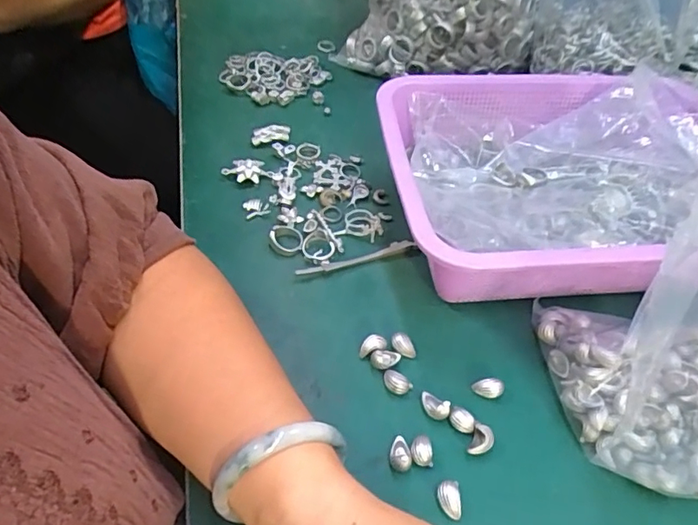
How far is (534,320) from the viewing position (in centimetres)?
38.6

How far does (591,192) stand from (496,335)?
144 millimetres

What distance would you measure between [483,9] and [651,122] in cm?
20.3

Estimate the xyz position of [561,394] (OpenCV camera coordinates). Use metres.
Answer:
(0.139, 0.086, 0.341)

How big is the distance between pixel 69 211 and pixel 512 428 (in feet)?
0.93

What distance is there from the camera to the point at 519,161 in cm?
45.0

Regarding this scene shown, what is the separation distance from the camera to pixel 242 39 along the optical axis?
0.62 m

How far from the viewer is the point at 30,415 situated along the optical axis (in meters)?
0.19

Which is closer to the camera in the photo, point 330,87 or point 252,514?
point 252,514

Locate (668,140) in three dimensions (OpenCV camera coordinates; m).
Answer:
(0.247, -0.094, 0.401)

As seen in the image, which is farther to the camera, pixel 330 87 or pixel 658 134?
pixel 330 87

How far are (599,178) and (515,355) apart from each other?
16.9 centimetres

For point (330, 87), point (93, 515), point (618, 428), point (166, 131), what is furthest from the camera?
point (166, 131)

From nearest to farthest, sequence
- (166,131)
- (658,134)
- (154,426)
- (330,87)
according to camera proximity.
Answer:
(154,426)
(658,134)
(330,87)
(166,131)

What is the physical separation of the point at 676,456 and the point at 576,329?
9.6 cm

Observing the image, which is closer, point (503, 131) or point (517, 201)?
point (517, 201)

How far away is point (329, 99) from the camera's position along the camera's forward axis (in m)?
0.56

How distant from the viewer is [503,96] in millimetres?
465

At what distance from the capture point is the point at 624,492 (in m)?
0.31

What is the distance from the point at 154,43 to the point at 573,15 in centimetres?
60.3

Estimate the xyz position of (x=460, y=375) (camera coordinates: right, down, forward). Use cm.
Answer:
(7.5, 7.6, 35.3)

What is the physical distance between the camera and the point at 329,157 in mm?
492

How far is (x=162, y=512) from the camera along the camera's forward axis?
0.26 m
